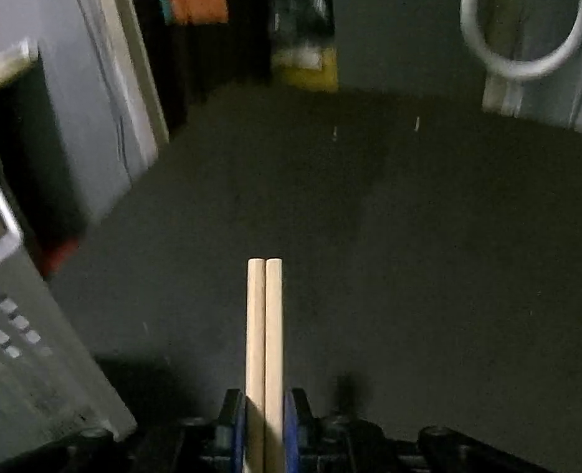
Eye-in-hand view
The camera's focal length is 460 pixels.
[request] What is the depth value of the dark table located at (477, 262)? Answer in a sentence.
[reply] Looking through the camera, the dark table located at (477, 262) is about 30.9 centimeters away.
[request] Checking: how far is the surface at (359, 9) from my camera right now? Answer in a sentence.
[reply] The surface at (359, 9) lies at roughly 102.4 centimeters from the camera.
[request] Can you tell me which is farther away, the surface at (84, 270) or the surface at (126, 179)? Answer in a sentence.
[reply] Looking at the surface at (84, 270) and the surface at (126, 179), the one further back is the surface at (126, 179).
[request] In this picture, how far from the camera is the surface at (145, 143)? Answer in a sentence.
[reply] The range from the camera to the surface at (145, 143) is 103.3 centimeters.
[request] Checking: how far is the surface at (306, 281) from my camera right now? Answer in a sentence.
[reply] The distance from the camera to the surface at (306, 281) is 31.0 centimeters.
